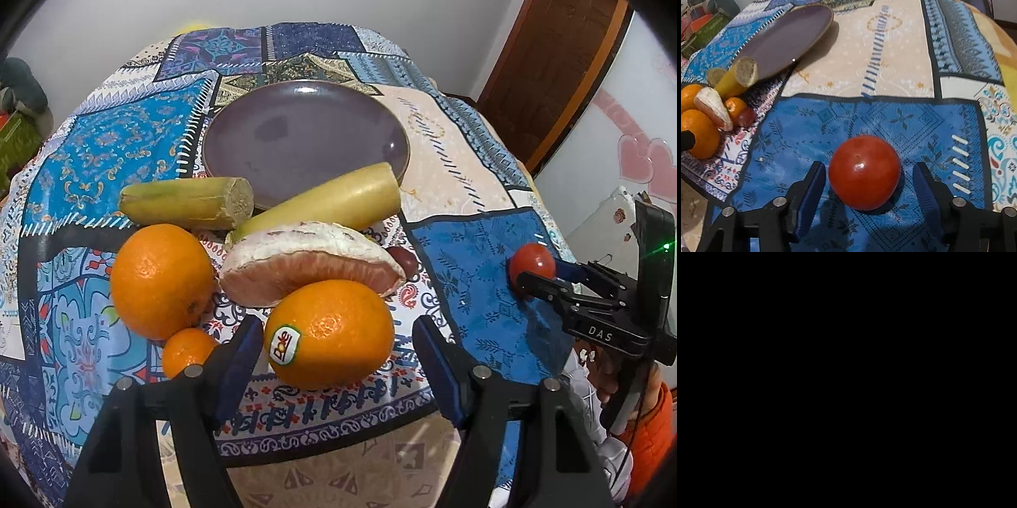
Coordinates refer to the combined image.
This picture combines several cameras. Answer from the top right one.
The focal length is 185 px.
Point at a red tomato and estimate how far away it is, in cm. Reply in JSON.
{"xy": [864, 184], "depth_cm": 10.0}
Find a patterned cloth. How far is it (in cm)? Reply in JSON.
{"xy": [888, 42], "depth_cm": 21.7}
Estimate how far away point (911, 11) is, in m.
0.254
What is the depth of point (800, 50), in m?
0.225
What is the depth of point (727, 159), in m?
0.147
